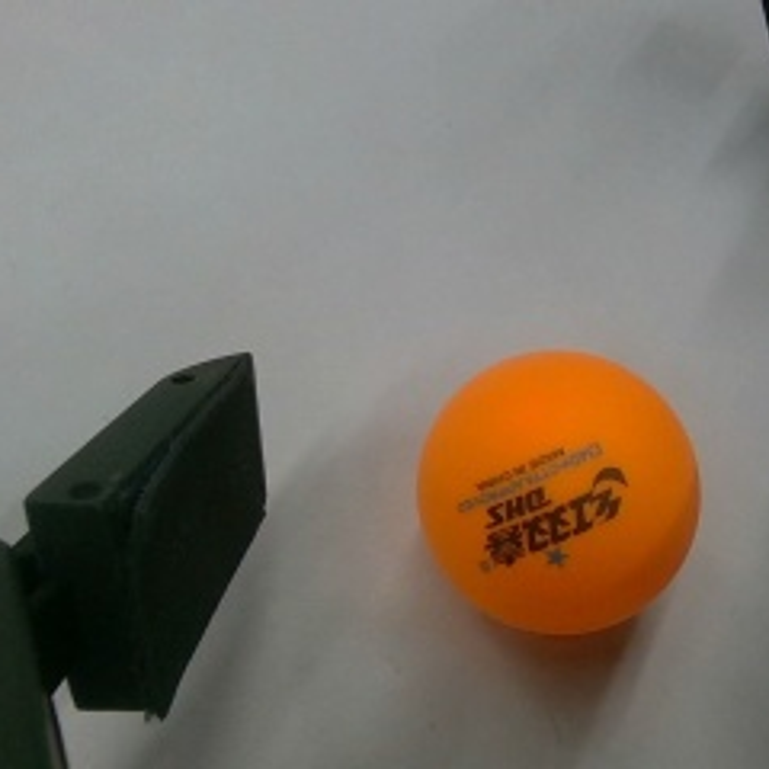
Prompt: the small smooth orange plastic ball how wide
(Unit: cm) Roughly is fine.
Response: 4

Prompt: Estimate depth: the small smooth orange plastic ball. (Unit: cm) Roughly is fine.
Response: 8

